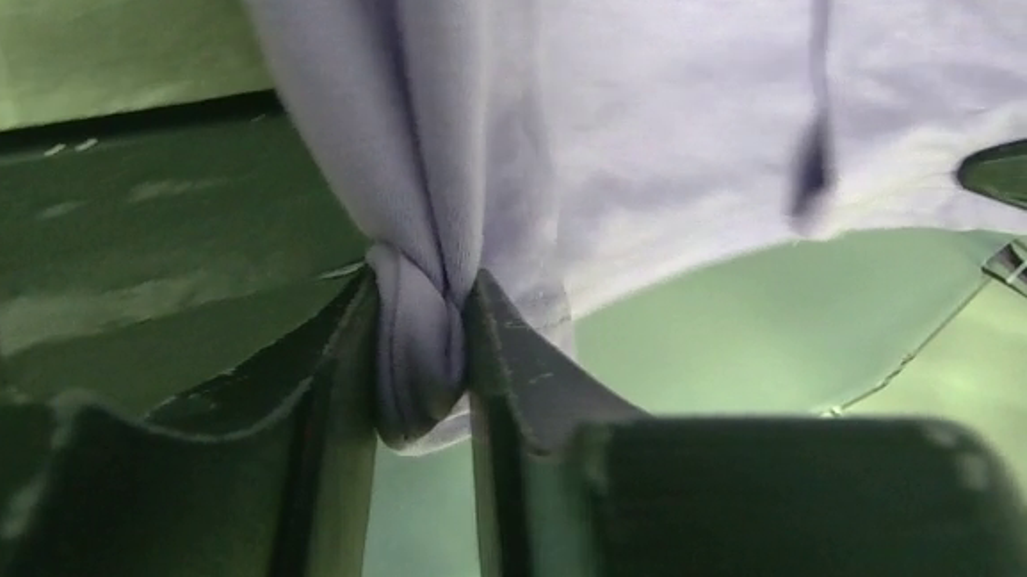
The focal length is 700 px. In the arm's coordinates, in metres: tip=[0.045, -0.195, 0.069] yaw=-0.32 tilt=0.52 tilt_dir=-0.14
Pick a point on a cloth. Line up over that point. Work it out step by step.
Cloth: pixel (613, 27)
Where the gripper would land: (427, 279)
Gap right in the image ~ 0.077 m
Gap up in the image ~ 0.017 m
Image right, in the arm's axes = (cos(yaw), sin(yaw)) = (cos(-0.32), sin(-0.32)) = (0.949, -0.315)
Image up, in the arm's axes = (-sin(yaw), cos(yaw)) = (0.315, 0.949)
Move = gap right * image right + gap up * image up = 0.077 * (0.949, -0.315) + 0.017 * (0.315, 0.949) = (0.078, -0.008) m
Target = tip + move = (0.045, -0.195) + (0.078, -0.008) = (0.123, -0.203) m
Length of the move = sqrt(0.078**2 + (-0.008)**2) = 0.078 m
Lined up before the move (within 0.02 m)? 0.078 >= 0.02, so no
